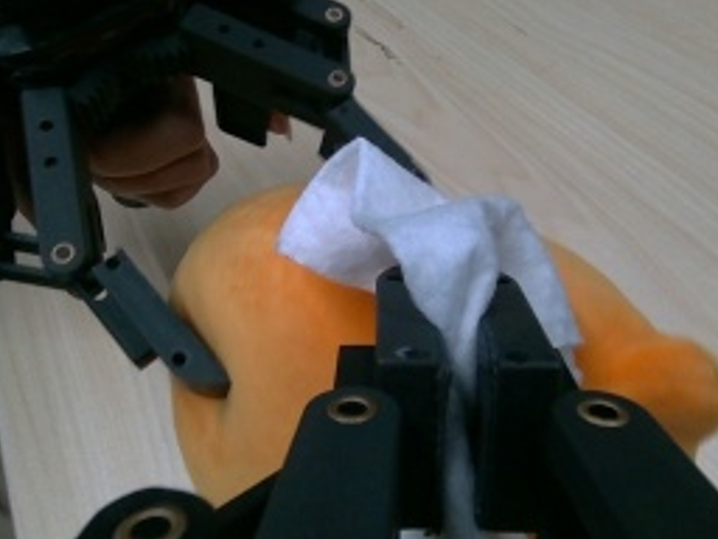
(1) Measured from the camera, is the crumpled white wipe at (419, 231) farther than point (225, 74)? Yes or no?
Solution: No.
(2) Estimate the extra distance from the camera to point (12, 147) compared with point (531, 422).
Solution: 0.095 meters.
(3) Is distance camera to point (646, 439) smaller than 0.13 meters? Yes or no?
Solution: Yes.
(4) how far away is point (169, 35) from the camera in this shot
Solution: 0.169 meters.
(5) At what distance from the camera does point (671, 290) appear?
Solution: 0.245 meters.
